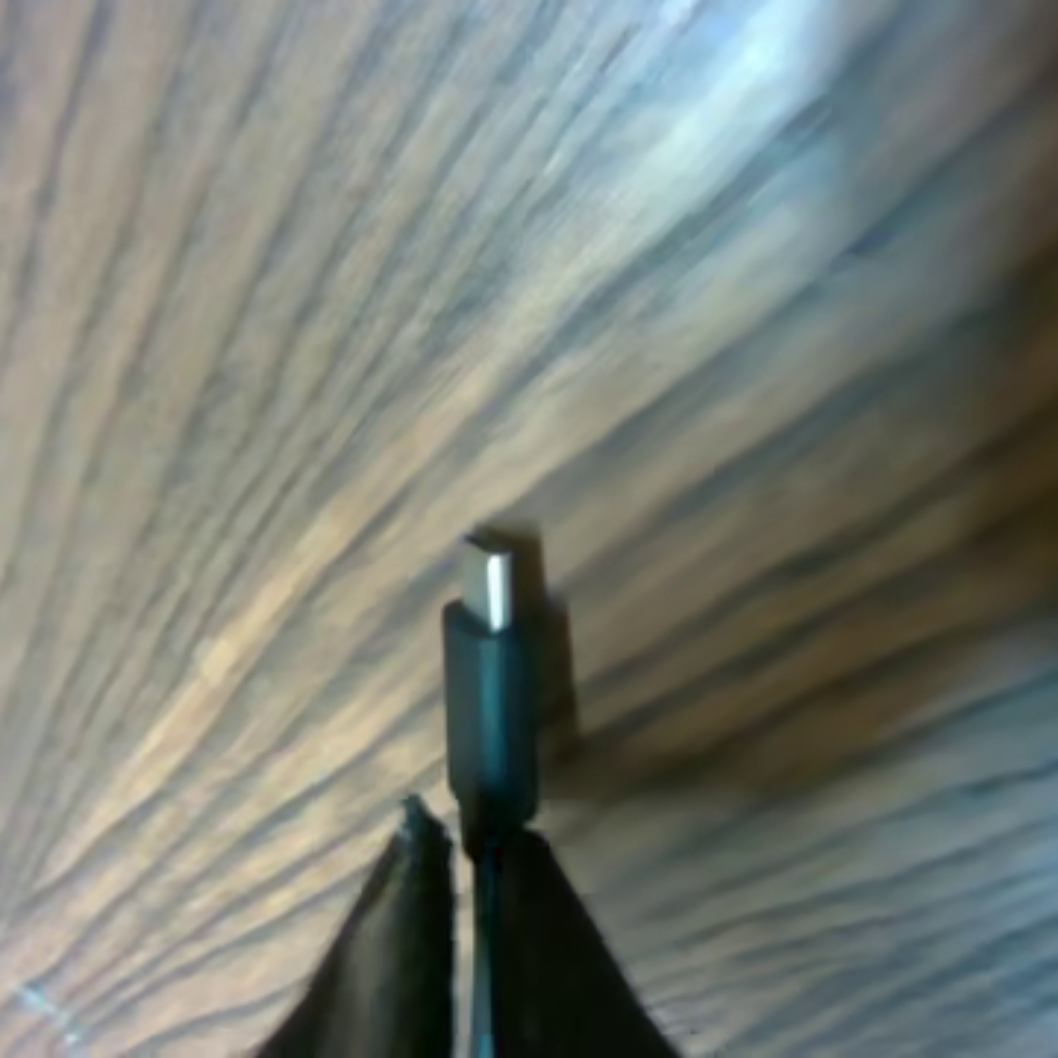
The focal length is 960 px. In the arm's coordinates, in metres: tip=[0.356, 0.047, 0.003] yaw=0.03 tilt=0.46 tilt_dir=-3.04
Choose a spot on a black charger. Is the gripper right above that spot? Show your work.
Black charger: pixel (495, 703)
Going straight down, the gripper lands at: (541, 800)
Offset right in the picture ≈ -0.004 m
Offset up in the picture ≈ 0.015 m
Picture right, in the arm's axes = (cos(yaw), sin(yaw)) = (cos(0.03), sin(0.03)) = (1.000, 0.030)
Picture up, in the arm's axes = (-sin(yaw), cos(yaw)) = (-0.030, 1.000)
Move = offset right × picture right + offset up × picture up = -0.004 × (1.000, 0.030) + 0.015 × (-0.030, 1.000) = (-0.004, 0.015) m
New position = tip + move = (0.356, 0.047) + (-0.004, 0.015) = (0.352, 0.062) m
Length of the move = √((-0.004)² + 0.015²) = 0.016 m
Lined up (within 0.02 m)? 0.016 < 0.02, so yes
